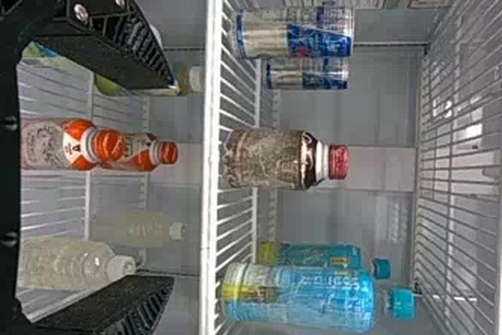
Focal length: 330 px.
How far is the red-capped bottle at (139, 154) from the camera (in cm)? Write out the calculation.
Physical size ≈ 6.1 cm
Opposite edges: (139, 133), (139, 171)
Apparent size = 171 − 133 = 38 px
Distance = focal length × physical size ÷ apparent size = 330 × 6.1 ÷ 38 = 53.0 cm
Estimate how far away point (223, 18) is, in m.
0.344
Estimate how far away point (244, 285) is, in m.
0.350
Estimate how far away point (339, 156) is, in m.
0.343
